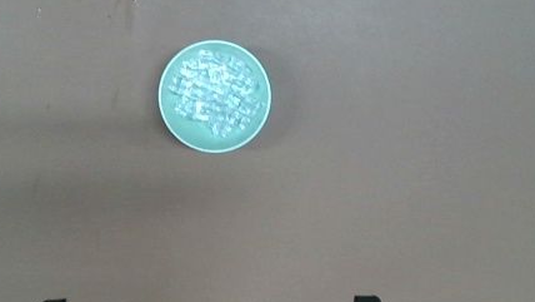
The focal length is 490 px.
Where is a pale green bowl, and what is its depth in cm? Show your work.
Pixel: (195, 134)
Opposite edges: (215, 40), (215, 152)
Size in the image = 152 - 40 = 112 px
Actual size ~ 13.8 cm
Distance = focal length * actual size / size in the image = 490 * 13.8 / 112 = 60.4 cm
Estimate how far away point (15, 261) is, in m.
0.664
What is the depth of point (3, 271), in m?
0.666
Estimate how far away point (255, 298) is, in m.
0.681
